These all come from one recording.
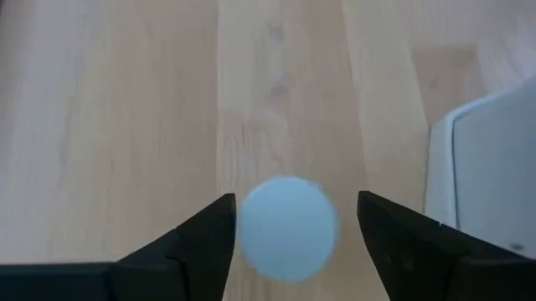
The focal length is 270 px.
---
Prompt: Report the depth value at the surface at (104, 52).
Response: 0.190 metres

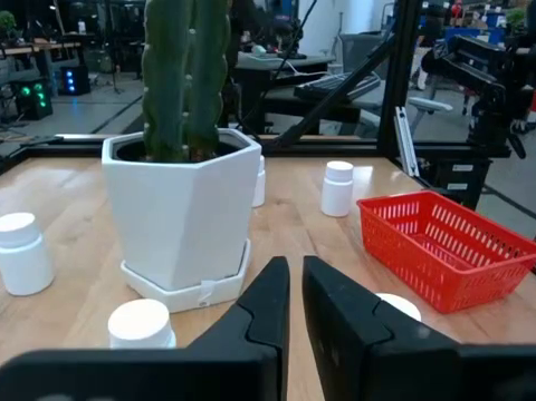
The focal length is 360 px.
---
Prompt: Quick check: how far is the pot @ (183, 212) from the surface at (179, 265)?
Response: 0.053 metres

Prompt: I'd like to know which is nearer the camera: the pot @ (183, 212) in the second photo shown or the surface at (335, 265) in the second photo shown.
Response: the pot @ (183, 212) in the second photo shown

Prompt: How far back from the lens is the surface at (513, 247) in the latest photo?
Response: 0.358 metres

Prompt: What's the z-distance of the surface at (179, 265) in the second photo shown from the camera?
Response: 0.301 metres

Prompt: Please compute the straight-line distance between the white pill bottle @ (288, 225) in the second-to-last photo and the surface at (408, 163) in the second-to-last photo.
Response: 0.116 metres

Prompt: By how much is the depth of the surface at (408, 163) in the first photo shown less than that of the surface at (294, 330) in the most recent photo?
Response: 0.138 metres

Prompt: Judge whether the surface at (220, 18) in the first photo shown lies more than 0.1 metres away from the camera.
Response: yes

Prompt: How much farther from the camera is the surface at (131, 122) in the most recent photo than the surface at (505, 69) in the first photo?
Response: 3.258 metres

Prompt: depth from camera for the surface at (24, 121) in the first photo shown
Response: 0.175 metres

